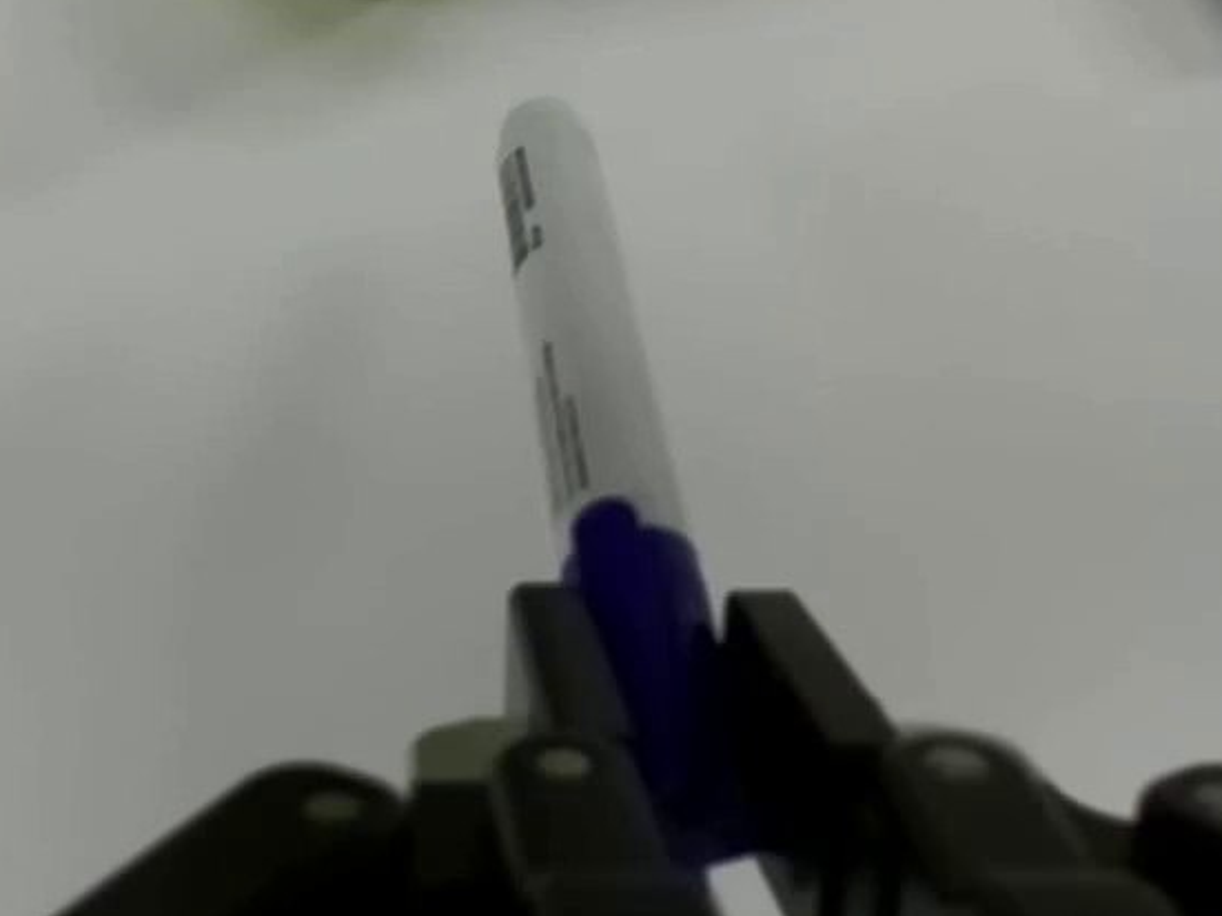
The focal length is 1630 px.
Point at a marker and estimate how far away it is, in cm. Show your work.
Location: (599, 426)
Endpoints: (550, 496), (673, 466)
Apparent span = √((673 - 550)² + (496 - 466)²) = 127 px
Real span ≈ 1.5 cm
Distance from the camera = focal length × real span / apparent span = 1630 × 1.5 / 127 = 19.3 cm
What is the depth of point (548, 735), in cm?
13.3
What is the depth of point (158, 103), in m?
0.35
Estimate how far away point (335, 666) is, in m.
0.38
